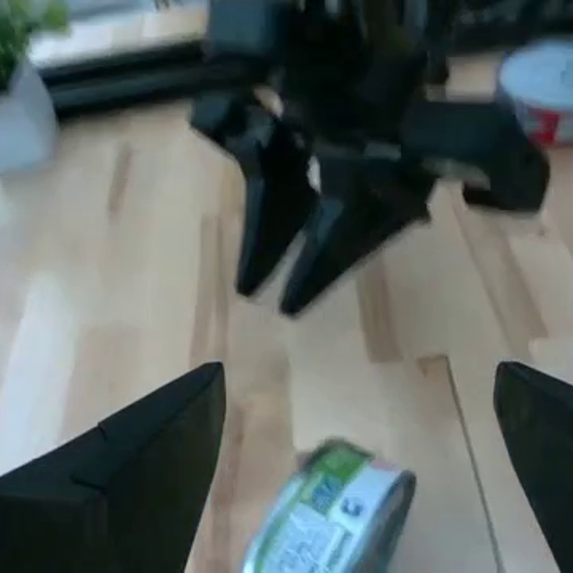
Operator: Tell me whether the small can at (561, 74) is left or right of the end effector.
Robot: right
Operator: How much up-down offset separates the small can at (561, 74) from the TCP's approach line in the tool frame (centimetres)?
Robot: 7.7 up
Operator: Say the depth of the small can at (561, 74). I need it in centimetres.
Robot: 36.1
